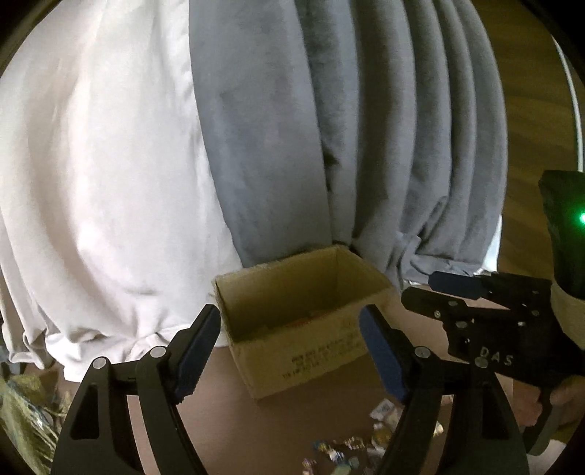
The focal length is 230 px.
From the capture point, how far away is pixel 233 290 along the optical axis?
0.351 meters

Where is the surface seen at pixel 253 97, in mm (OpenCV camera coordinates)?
(-48, -198, 246)

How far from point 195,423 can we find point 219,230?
0.303 m

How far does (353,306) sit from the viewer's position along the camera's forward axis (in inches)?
10.31

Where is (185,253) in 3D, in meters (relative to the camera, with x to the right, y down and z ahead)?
(-0.139, 0.008, 0.276)

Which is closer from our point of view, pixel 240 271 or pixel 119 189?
pixel 119 189

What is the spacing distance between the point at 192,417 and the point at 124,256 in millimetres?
263

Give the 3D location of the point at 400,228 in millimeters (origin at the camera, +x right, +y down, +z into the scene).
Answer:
(242, -42, 446)

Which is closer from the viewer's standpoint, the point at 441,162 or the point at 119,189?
the point at 119,189

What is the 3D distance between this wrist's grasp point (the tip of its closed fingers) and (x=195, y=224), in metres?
0.199

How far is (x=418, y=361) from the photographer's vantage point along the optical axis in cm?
6.3

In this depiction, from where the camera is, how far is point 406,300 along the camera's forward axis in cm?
14.7

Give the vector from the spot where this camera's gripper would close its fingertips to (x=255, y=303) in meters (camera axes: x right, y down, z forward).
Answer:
(-0.059, 0.063, 0.248)

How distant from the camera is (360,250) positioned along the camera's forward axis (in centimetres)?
39.3

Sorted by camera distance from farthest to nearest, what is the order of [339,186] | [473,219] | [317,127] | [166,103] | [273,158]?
[473,219] → [339,186] → [273,158] → [317,127] → [166,103]

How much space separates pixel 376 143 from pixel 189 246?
318mm

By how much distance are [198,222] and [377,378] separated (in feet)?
1.184

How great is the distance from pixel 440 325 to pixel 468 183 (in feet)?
1.009

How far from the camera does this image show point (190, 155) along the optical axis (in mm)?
245

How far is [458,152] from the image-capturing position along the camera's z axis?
1.106 ft

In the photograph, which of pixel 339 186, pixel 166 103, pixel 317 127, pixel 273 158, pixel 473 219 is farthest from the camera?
pixel 473 219

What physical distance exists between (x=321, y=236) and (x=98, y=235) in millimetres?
353

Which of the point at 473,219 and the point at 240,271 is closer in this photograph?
the point at 240,271

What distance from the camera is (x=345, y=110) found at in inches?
10.40

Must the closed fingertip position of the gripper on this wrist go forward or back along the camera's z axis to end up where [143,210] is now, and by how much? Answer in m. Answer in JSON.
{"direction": "forward", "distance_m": 0.089}

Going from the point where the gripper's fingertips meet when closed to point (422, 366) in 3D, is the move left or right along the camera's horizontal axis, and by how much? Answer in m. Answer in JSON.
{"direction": "right", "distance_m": 0.046}

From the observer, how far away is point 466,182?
1.158 ft
